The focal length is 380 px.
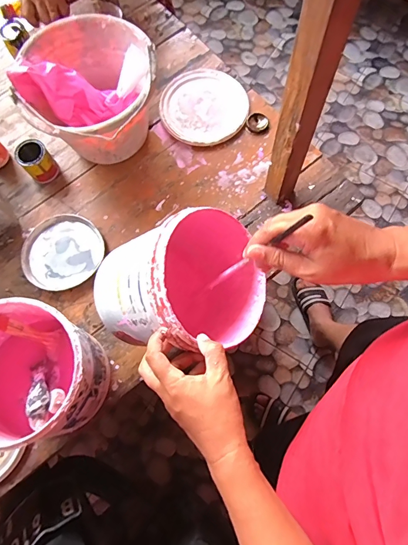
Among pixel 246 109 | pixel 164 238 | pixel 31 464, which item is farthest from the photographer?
pixel 246 109

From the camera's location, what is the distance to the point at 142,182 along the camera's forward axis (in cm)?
74.9

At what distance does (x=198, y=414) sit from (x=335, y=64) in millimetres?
421

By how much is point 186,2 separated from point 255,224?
1778mm

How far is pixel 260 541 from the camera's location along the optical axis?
350mm

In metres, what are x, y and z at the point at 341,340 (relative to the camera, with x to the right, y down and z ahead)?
(0.427, 0.212, 1.169)

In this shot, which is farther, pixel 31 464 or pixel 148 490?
pixel 148 490

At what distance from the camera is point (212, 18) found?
76.10 inches

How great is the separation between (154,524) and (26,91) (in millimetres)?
936

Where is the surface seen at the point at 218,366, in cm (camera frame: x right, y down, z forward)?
(1.5, 10.3, 41.1)

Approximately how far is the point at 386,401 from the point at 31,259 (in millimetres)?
632

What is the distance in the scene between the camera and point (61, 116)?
0.685 meters

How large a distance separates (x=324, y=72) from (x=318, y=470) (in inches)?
18.85

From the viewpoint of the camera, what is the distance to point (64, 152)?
0.779 m

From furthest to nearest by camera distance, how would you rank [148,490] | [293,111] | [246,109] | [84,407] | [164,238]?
[148,490] → [246,109] → [84,407] → [293,111] → [164,238]

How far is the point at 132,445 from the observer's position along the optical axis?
1.320 metres

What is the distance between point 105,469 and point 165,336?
3.065ft

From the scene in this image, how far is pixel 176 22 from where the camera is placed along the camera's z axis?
0.874 metres

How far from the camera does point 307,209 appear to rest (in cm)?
36.1

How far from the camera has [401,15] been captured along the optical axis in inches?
72.23

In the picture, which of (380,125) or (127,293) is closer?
(127,293)

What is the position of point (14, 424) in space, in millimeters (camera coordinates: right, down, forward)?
(-283, 228, 567)

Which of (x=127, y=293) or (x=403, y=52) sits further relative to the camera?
(x=403, y=52)
